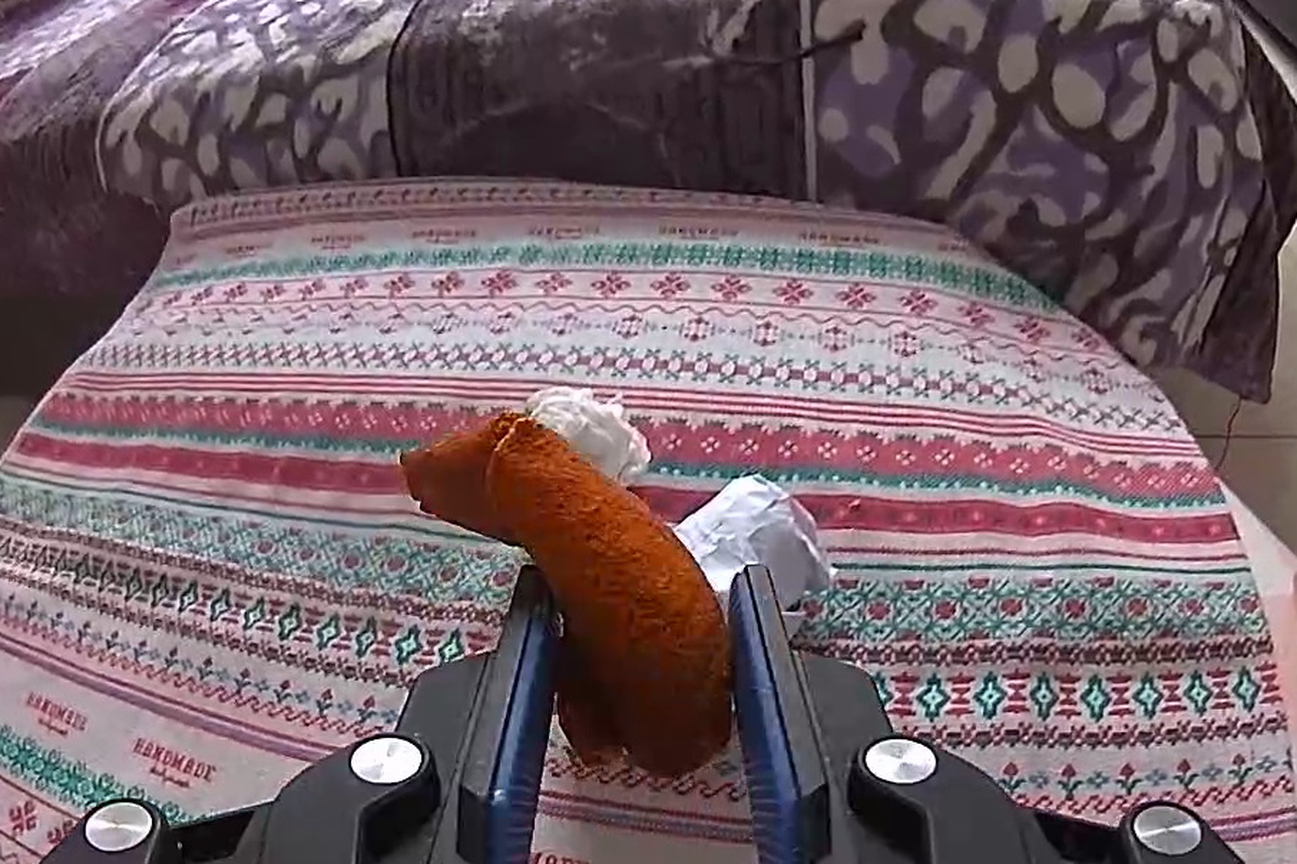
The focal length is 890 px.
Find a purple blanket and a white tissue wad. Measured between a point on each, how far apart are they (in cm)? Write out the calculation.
Purple blanket: at (923, 15), depth ≈ 44.0 cm
White tissue wad: at (748, 526), depth ≈ 26.0 cm
Offset in the image plane ≈ 27.2 cm
Depth offset = 44.0 - 26.0 = 18.0 cm
Total distance = sqrt(offset in the image plane^2 + depth offset^2) = sqrt(27.2^2 + 18.0^2) = 32.6 cm
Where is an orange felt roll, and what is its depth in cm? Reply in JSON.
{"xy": [645, 668], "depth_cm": 10.2}
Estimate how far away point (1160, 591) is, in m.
0.251
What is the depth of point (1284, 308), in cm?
69.1
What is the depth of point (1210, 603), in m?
0.244
